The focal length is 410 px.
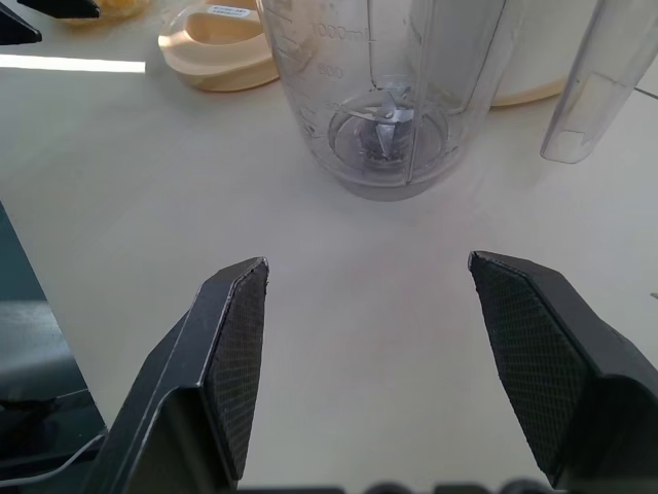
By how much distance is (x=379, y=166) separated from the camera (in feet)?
0.718

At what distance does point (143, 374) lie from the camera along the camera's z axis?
61 millimetres

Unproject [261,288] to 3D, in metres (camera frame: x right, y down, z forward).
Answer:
(-0.014, 0.010, 0.096)

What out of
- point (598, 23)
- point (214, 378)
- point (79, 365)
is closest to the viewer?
point (214, 378)

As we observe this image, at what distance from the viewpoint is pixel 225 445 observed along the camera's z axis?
64 millimetres

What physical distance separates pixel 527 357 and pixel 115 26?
1.521 ft

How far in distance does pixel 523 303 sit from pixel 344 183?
0.586 ft

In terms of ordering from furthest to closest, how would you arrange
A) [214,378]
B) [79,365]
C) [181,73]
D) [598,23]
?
[181,73] → [79,365] → [598,23] → [214,378]

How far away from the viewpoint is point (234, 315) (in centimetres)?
7.2

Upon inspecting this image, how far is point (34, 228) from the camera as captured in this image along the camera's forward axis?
0.263 metres

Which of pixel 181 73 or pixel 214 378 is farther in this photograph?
pixel 181 73

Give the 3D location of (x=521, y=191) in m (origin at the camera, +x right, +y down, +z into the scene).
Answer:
(0.113, -0.032, 0.232)

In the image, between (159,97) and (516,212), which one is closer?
(516,212)

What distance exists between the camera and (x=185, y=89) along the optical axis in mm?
322

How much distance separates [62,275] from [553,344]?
25.8 centimetres

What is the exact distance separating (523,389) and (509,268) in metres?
0.023

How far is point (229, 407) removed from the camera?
0.218 ft

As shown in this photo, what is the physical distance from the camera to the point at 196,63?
0.300m

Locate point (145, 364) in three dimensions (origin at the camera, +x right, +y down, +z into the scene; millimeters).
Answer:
(-27, 18, 62)

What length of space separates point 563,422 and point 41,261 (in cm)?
28.0

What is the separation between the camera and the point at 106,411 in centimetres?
19.1

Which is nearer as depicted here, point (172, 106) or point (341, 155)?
point (341, 155)

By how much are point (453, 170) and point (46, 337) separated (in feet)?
1.211
